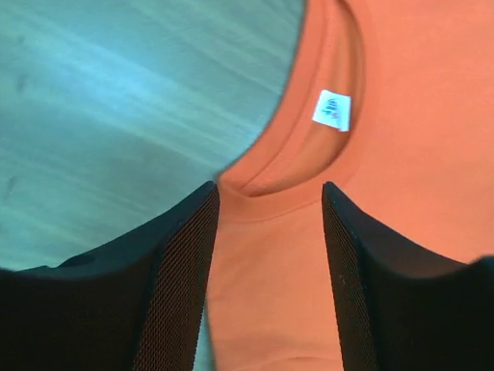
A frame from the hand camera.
Input: Hey, how wide's the white neck label at 331,113? I need it in inches. Round it. Leave out the unit.
Output: 1
Input: What depth would a depth sensor at the camera report for the t-shirt at 440,24? I need it in inches. Round it. Leave out the unit.
Output: 13
Input: Quick one: depth of the white neck label at 331,113? I need it in inches. Round it. Leave out the unit.
Output: 11
